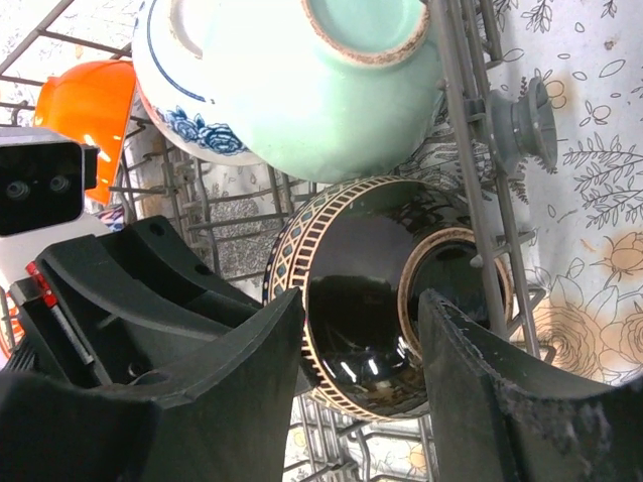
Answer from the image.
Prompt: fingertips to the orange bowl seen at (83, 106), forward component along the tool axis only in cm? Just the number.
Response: 18.4

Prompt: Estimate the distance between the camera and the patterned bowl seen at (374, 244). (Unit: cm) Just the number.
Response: 16.0

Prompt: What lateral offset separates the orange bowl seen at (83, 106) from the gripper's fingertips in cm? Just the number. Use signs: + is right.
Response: -19.3

